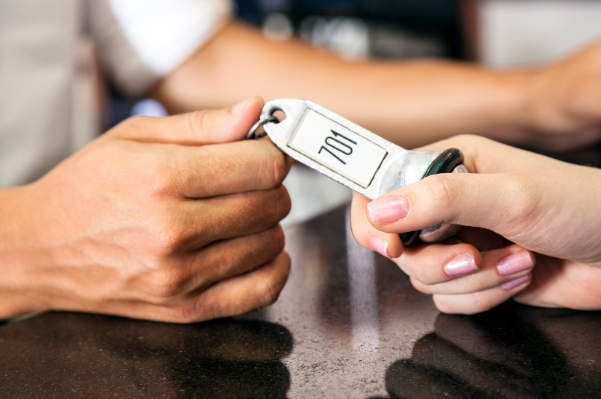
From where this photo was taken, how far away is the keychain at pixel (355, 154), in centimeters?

25.5cm or so.

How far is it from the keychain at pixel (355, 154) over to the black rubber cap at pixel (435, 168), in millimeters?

Estimated: 34mm.

